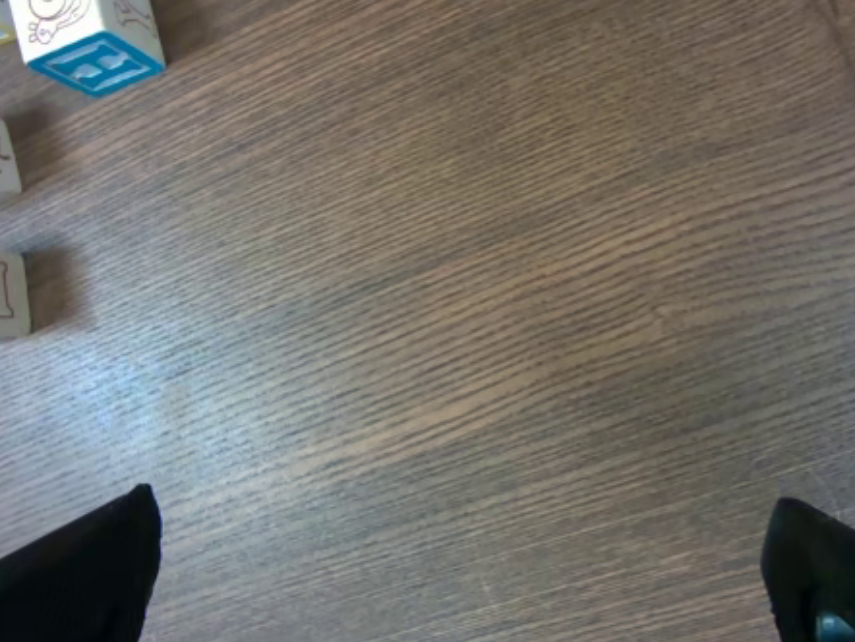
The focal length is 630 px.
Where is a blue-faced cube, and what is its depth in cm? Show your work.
Pixel: (84, 16)
Edge pixels: (20, 40), (149, 4)
Size in the image = sqrt((149 - 20)^2 + (40 - 4)^2) = 134 px
Real size: about 4.0 cm
Depth = focal length * real size / size in the image = 630 * 4.0 / 134 = 18.8 cm
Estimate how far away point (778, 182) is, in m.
0.183
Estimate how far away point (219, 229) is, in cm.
21.0
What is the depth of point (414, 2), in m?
0.204
